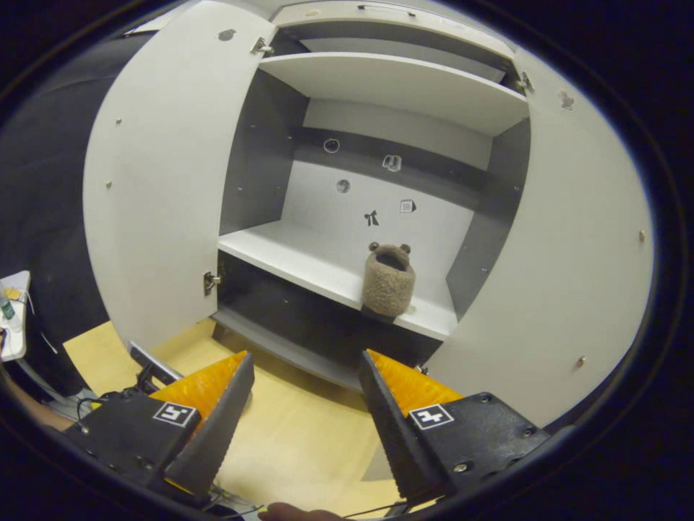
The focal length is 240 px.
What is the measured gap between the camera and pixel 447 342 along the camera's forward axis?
325mm

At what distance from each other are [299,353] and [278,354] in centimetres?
4.5

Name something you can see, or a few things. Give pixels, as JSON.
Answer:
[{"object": "small white table", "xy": [15, 318]}]

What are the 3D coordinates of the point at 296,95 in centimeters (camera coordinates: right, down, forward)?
(-10.4, -49.2, 44.4)

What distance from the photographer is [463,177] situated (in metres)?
0.487

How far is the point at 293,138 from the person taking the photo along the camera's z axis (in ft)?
1.753

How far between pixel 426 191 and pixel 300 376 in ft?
1.984

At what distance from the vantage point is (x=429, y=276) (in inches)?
22.84

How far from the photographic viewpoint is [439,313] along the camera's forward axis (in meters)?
0.384

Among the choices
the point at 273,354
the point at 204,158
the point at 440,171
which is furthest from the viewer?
the point at 440,171

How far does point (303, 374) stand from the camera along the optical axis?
0.511 metres

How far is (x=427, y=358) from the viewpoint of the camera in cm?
35.8

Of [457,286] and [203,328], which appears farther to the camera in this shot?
[203,328]

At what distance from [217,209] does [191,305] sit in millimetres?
227

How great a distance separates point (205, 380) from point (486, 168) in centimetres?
65.3

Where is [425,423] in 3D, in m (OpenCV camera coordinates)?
(0.032, 0.066, 0.060)

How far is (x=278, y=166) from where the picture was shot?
531 millimetres

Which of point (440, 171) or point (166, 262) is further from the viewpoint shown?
point (440, 171)
